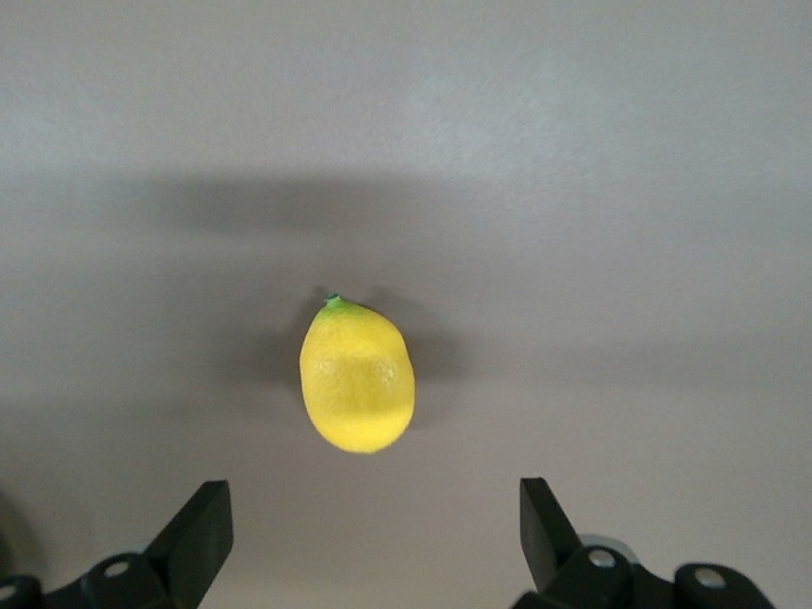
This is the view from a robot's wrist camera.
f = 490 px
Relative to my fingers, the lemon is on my left.
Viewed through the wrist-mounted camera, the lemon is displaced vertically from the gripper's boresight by 0.02 m up.
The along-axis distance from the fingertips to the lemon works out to 0.08 m.
